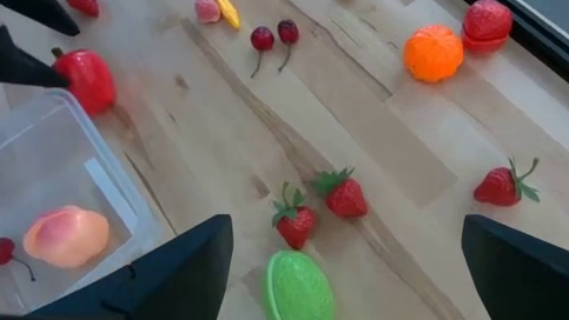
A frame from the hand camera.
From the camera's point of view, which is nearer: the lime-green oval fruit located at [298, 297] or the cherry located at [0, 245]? the lime-green oval fruit
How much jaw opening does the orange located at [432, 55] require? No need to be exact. 5cm
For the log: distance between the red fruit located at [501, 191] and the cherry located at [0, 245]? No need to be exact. 42cm
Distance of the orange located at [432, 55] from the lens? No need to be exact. 33cm
